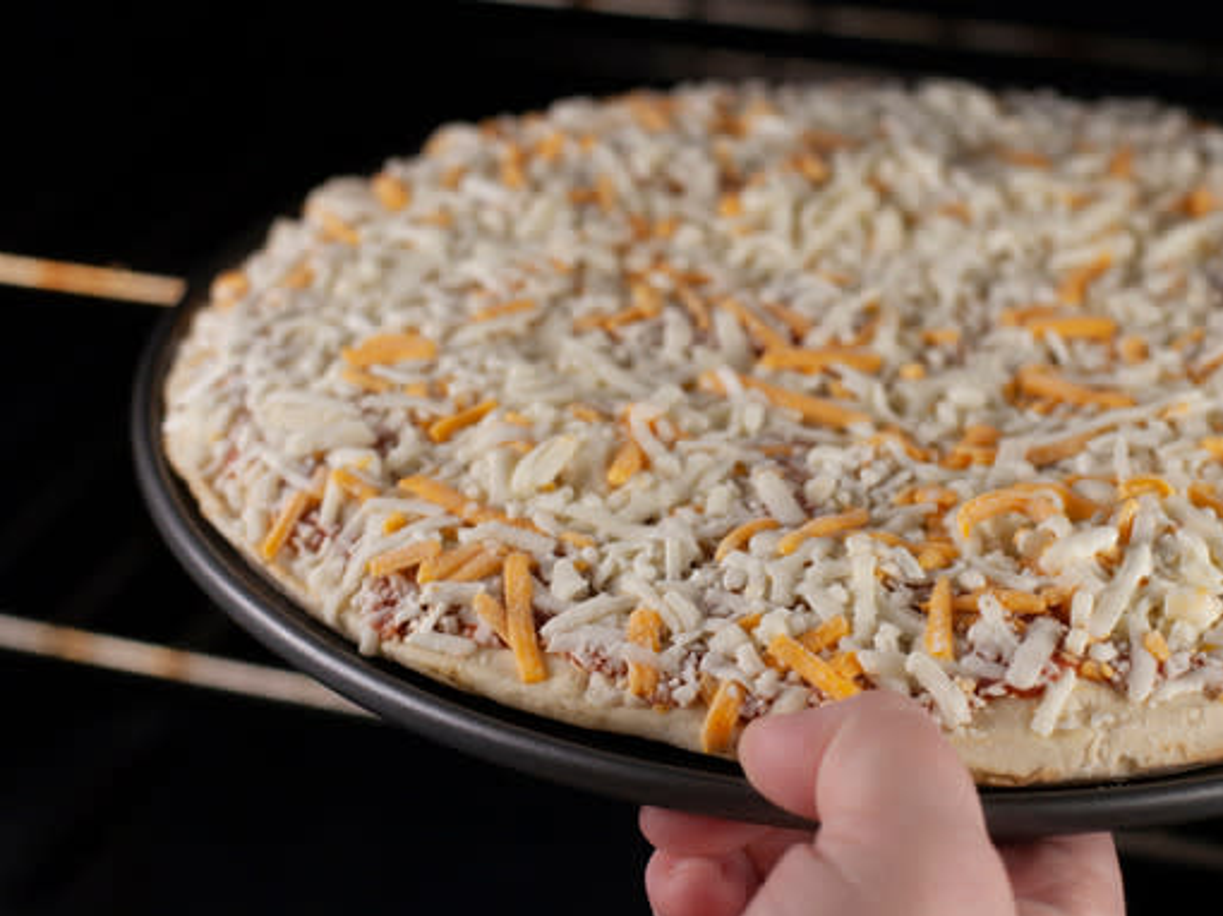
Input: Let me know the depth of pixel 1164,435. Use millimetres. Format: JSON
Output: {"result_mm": 518}
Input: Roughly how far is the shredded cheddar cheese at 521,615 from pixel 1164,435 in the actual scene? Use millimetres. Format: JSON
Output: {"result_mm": 135}
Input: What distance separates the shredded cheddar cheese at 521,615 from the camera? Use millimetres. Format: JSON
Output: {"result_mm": 470}
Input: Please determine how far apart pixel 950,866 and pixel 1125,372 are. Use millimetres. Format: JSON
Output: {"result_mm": 155}
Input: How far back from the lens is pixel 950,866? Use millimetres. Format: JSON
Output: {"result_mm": 422}
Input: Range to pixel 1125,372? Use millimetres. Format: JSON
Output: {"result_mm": 544}
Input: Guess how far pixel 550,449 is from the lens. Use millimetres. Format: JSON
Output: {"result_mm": 507}
